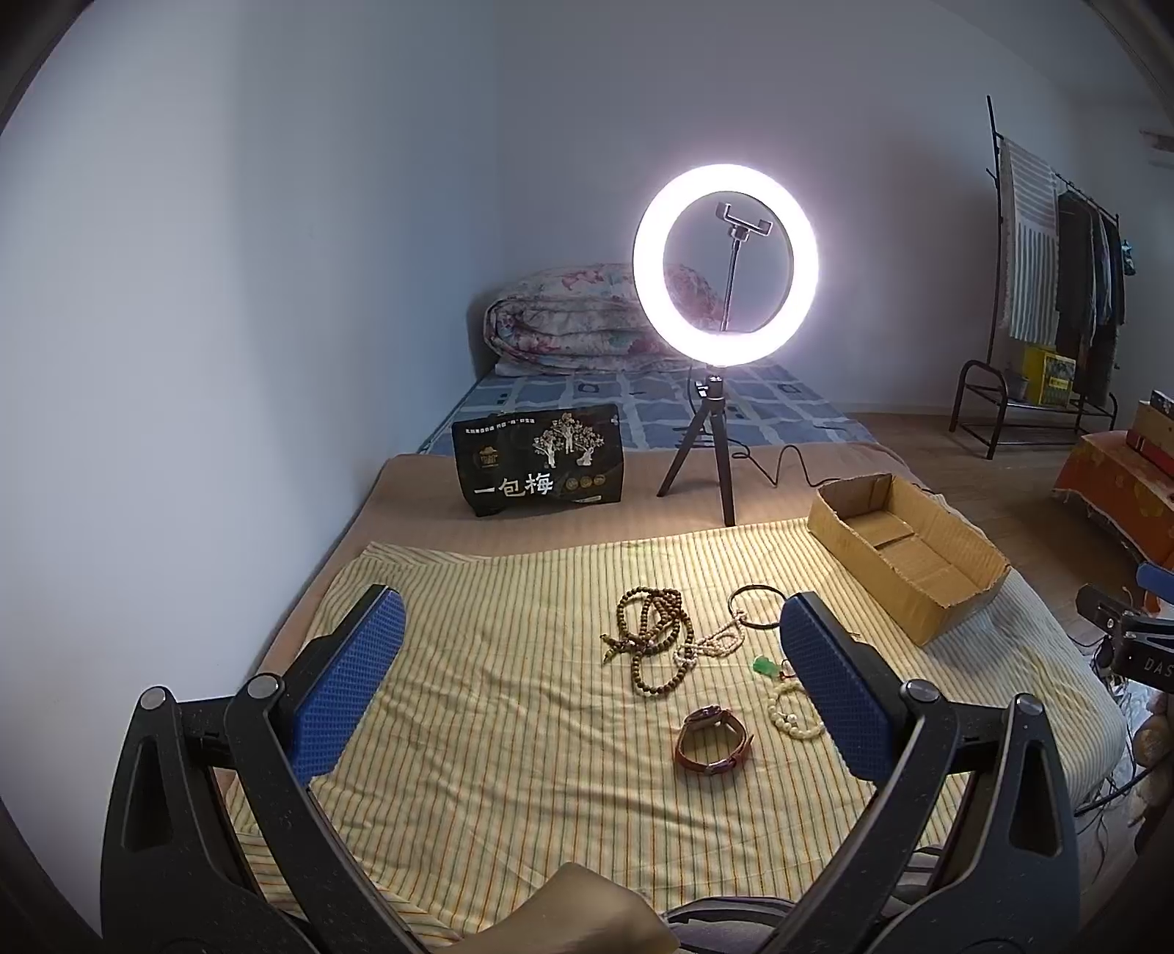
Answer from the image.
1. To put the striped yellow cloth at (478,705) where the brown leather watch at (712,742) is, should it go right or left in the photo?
right
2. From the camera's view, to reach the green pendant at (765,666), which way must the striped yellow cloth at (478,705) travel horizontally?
right
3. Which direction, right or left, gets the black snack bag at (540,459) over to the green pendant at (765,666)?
right
